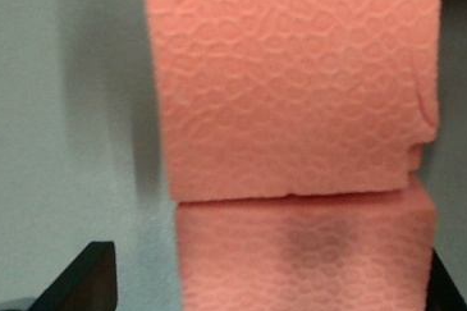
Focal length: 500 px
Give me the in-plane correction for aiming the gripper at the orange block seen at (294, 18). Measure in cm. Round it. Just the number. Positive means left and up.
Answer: -1, +8
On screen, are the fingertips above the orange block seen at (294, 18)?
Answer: no
